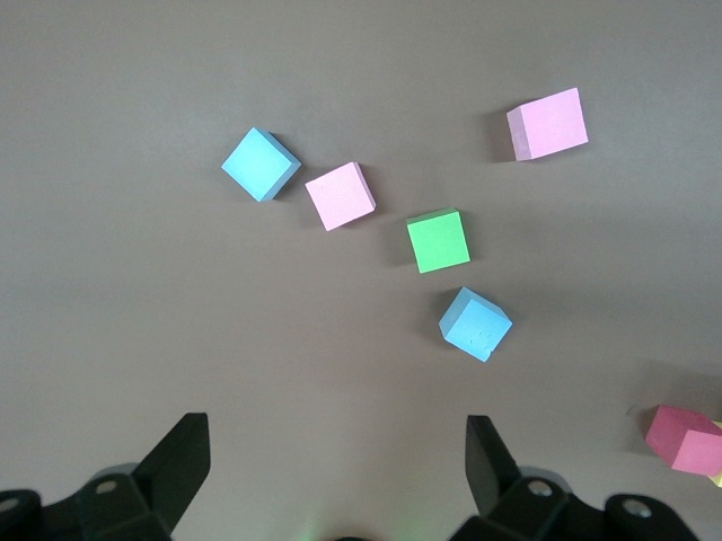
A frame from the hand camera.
**Suppose wrapping paper unrolled sideways across the frame reached the red block at (683, 436) first and the green block at (434, 231) second. Which edge, right or left, did it start at? Format: JSON**
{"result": "right"}

**If the gripper drifted off the red block at (683, 436) and ended up over the pink block at (547, 124), which way did it drift, left or right? Format: JSON**
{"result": "left"}

**If a reach ended at the green block at (434, 231) instead of the pink block at (547, 124), which way must the arm go to fix it, left or right? Format: JSON**
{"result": "right"}

